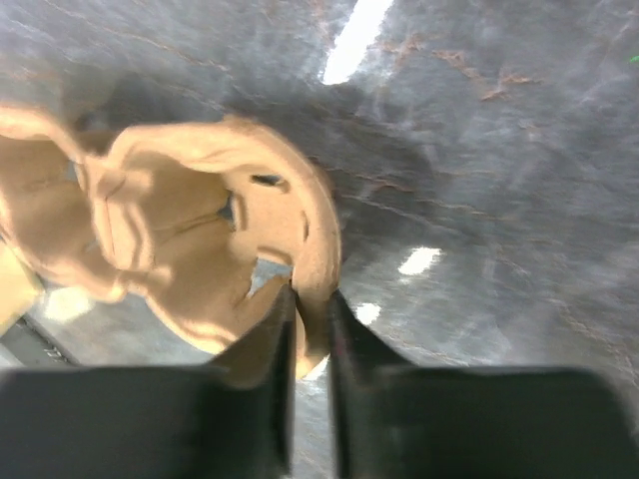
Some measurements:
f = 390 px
Say the depth of pixel 122,168. (in inches) Tell me briefly.
Approximately 5.5 in.

Say the depth of pixel 396,150. (in inches) Tell me briefly.
Approximately 5.5 in.

Say the depth of pixel 268,329. (in inches) Tell me briefly.
Approximately 3.9 in.

Say the depth of pixel 147,117. (in inches) Tell me briefly.
Approximately 7.5 in.

Say the depth of pixel 592,101. (in inches) Tell me briefly.
Approximately 4.2 in.

Say the depth of pixel 92,129. (in inches) Tell me briefly.
Approximately 8.4 in.

